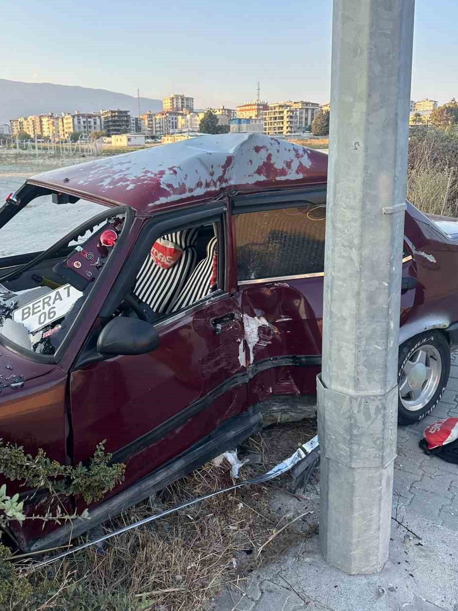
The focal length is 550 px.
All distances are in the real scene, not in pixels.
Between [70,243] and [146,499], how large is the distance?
5.95 ft

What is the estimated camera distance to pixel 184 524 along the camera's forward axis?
2.98 meters

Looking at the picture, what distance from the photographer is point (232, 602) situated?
258 centimetres

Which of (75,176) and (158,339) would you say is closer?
(158,339)

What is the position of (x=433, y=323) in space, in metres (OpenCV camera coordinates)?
(1.40, 0.12, 3.84)

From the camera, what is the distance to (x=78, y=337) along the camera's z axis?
2430 millimetres

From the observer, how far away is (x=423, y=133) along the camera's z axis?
40.2 feet

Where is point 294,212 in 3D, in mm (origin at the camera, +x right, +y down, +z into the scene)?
(396, -562, 3321)

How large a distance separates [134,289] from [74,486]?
122 centimetres

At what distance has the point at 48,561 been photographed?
7.54 feet

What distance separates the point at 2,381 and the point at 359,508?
168 cm

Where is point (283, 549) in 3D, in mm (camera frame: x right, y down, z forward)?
(275, 1243, 2873)

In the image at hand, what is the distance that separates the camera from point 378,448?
2.45m

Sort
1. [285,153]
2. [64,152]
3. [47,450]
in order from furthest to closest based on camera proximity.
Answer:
1. [64,152]
2. [285,153]
3. [47,450]

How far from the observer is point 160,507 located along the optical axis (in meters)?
3.06

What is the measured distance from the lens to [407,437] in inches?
156

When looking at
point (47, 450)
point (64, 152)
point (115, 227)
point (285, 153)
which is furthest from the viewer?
point (64, 152)

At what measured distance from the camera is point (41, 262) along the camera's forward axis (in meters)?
3.79

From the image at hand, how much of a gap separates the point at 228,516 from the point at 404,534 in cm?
93

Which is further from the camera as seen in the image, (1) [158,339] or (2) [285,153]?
(2) [285,153]

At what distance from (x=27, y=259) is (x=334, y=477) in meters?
2.62

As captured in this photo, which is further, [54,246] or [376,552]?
[54,246]

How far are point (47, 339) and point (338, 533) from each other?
168cm
